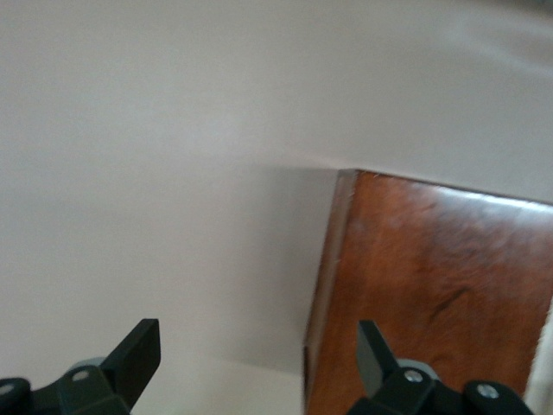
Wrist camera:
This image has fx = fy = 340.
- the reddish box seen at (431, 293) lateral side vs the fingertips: right
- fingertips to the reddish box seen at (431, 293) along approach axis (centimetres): 23.4
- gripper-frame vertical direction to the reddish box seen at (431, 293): down
